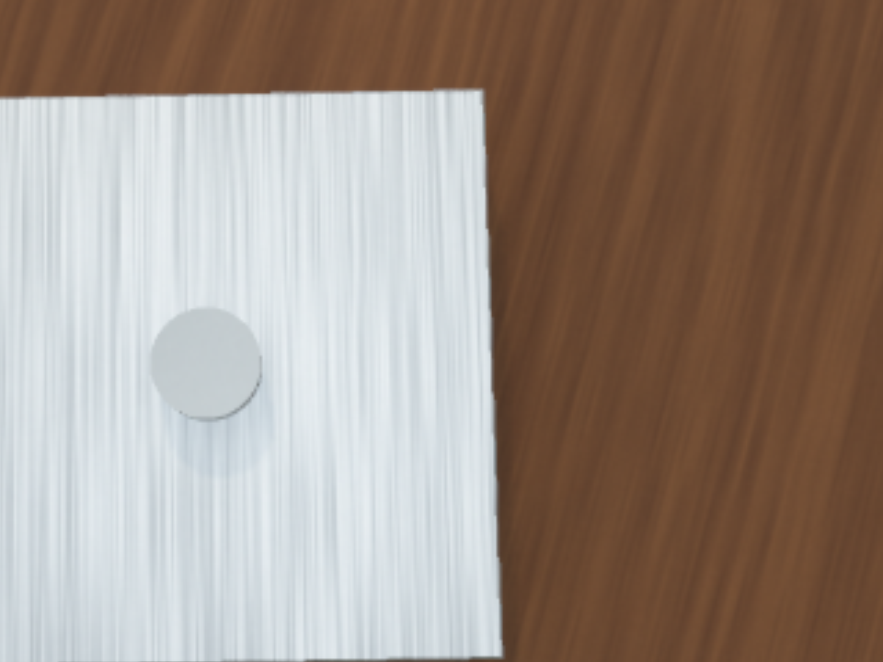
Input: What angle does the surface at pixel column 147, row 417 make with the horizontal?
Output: about 0°
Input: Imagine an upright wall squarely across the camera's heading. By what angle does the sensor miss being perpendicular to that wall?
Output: about 8°
